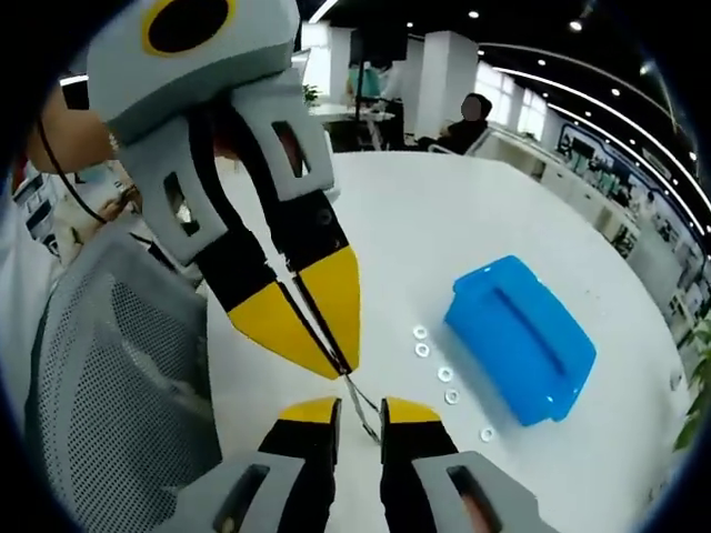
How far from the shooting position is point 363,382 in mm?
192

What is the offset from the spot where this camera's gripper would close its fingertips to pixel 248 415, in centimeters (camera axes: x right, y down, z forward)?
(-9.7, 5.1, 3.5)

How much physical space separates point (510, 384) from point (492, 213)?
38.8 cm

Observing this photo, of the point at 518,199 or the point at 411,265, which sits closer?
the point at 411,265

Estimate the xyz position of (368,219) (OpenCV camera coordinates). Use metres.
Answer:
(0.015, -0.102, 0.368)

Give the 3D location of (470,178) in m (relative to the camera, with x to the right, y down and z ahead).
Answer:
(0.320, -0.300, 0.571)

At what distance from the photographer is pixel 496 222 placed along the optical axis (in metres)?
0.403

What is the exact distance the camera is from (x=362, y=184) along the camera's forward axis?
464 millimetres

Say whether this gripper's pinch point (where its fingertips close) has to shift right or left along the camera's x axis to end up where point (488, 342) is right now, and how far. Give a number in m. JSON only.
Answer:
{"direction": "right", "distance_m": 0.112}

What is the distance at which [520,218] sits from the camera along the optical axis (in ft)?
1.429

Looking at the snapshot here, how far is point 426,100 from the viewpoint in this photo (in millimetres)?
2852

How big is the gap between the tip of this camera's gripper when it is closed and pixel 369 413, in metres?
0.066

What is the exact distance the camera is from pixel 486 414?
0.551 ft

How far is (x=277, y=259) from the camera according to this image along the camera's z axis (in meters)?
0.292

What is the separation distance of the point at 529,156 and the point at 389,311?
3.725 metres

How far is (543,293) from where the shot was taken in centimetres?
21.0

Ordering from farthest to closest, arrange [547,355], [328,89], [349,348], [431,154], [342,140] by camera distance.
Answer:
[328,89]
[342,140]
[431,154]
[547,355]
[349,348]

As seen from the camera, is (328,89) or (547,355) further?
(328,89)

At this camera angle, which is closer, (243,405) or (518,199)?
(243,405)

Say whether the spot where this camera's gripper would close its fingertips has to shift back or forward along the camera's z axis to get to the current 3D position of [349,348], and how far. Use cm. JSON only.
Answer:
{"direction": "back", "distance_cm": 3.8}

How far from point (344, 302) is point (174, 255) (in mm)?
63

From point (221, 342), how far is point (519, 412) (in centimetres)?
30.0

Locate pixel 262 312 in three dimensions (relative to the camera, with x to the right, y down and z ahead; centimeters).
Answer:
(-3.3, 1.0, 7.5)

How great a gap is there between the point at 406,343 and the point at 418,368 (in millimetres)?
28

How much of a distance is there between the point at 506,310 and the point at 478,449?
16.8 centimetres

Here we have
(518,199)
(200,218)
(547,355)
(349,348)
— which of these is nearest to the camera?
(200,218)

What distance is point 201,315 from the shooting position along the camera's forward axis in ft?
0.753
